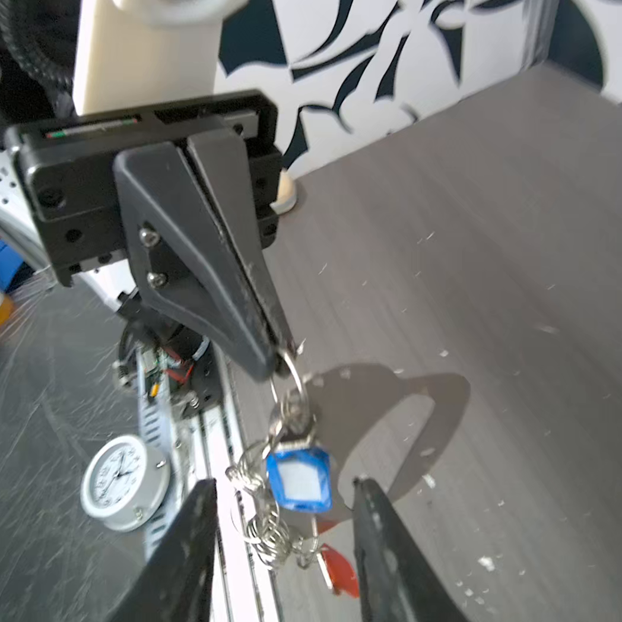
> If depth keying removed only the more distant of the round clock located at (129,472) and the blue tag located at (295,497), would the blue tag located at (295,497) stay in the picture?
yes
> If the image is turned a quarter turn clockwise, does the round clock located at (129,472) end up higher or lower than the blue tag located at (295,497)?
higher
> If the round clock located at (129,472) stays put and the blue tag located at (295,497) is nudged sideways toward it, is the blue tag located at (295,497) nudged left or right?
left
